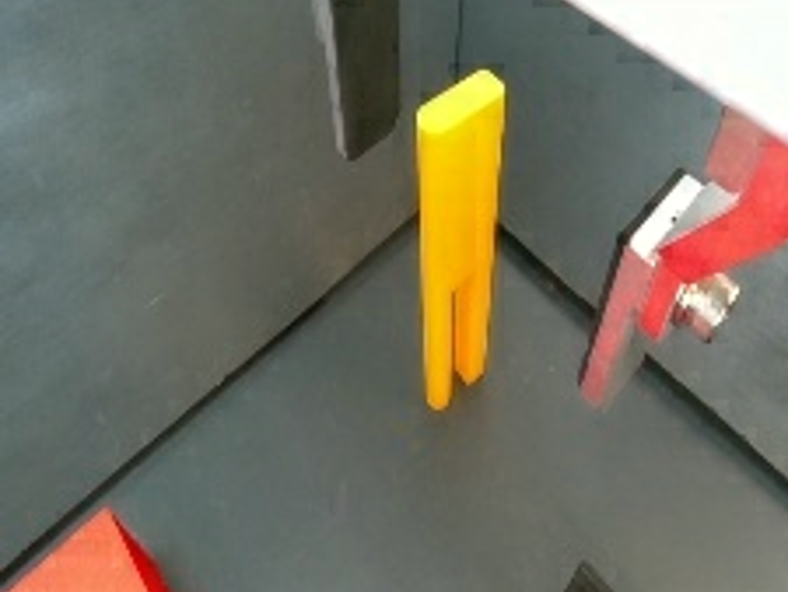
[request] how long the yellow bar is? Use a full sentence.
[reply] At its longest, the yellow bar measures roughly 151 mm.
